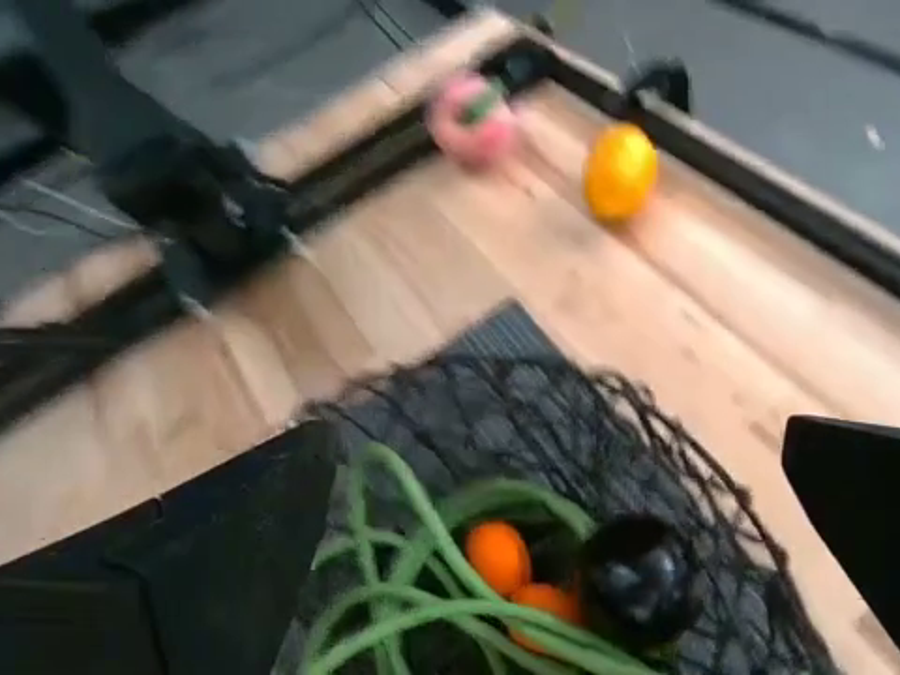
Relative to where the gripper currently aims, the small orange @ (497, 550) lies 1.6 centimeters to the left and 16.9 centimeters down.
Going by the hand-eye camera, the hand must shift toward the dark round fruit down.
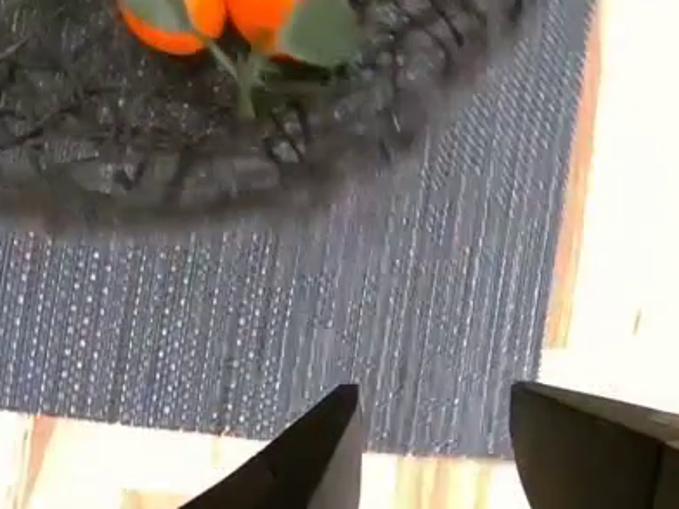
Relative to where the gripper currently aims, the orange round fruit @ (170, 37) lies 11.3 centimeters to the left and 8.3 centimeters up.
